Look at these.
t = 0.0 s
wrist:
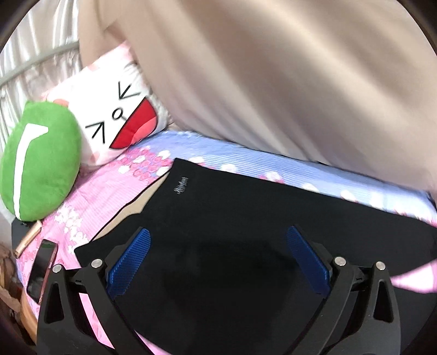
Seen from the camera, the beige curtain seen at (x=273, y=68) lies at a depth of 9.1 inches.
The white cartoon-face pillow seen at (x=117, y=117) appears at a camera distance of 15.7 inches.
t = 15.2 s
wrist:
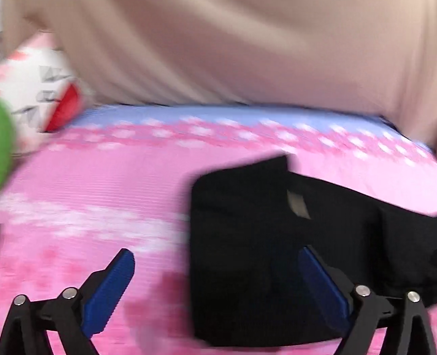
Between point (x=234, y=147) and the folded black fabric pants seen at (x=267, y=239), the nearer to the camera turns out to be the folded black fabric pants seen at (x=267, y=239).
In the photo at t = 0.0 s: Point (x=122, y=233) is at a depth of 9.9 inches.
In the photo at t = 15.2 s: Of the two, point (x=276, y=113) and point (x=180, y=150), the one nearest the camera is point (x=180, y=150).
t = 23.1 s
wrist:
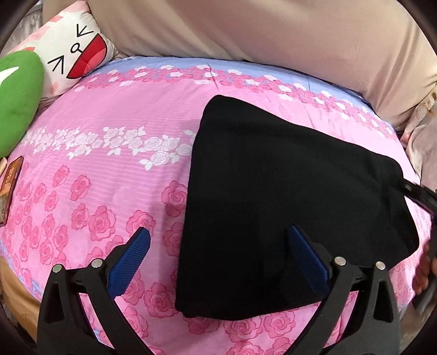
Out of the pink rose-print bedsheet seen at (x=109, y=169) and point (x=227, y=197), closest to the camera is point (x=227, y=197).
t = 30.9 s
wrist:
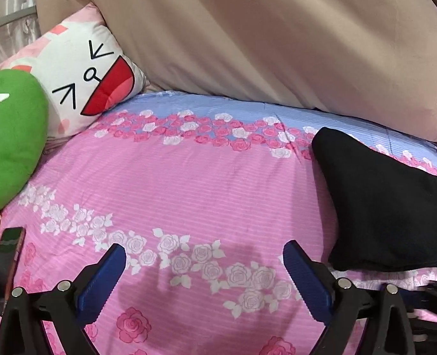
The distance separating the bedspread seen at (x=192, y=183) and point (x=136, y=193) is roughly 3.2 inches.
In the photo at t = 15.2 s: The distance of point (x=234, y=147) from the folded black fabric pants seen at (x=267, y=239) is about 8.8 inches.
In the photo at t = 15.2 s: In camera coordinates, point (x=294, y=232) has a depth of 9.5 inches.
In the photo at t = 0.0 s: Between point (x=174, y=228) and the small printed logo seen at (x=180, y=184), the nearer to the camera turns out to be point (x=174, y=228).
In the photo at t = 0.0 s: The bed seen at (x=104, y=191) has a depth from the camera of 13.9 inches.
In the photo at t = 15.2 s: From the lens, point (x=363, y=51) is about 13.1 inches away.
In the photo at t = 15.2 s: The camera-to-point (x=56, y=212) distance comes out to 10.9 inches.
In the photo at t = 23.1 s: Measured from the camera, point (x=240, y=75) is 15.2 inches away.
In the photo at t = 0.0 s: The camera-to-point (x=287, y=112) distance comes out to 11.7 inches.
